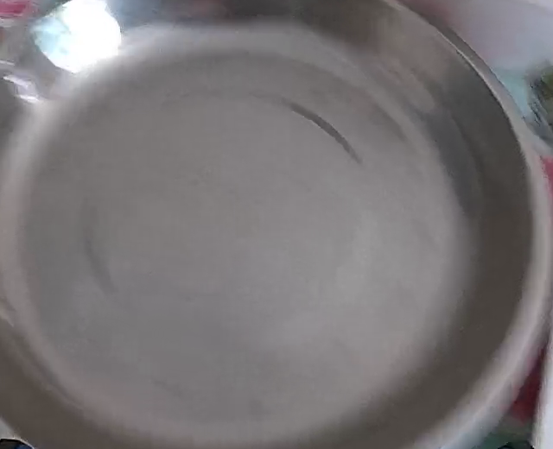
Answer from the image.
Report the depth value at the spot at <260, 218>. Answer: 20.2 centimetres.
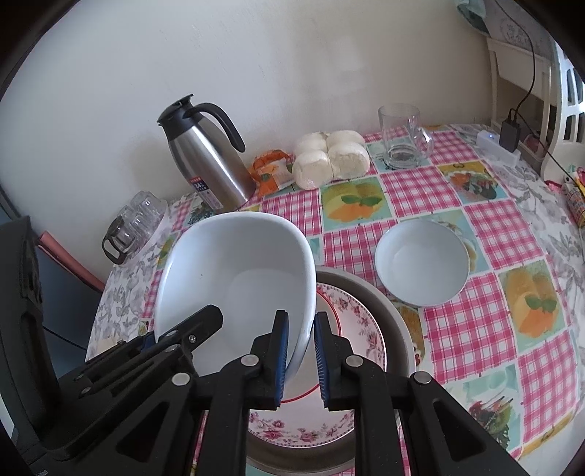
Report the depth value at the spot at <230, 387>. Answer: 6.3 centimetres.
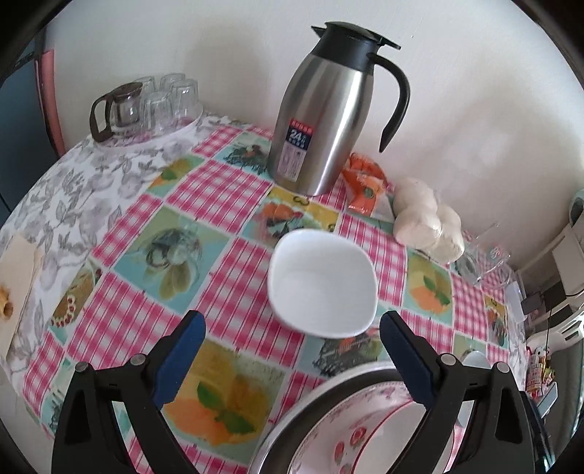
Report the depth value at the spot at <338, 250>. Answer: 24.1 centimetres.
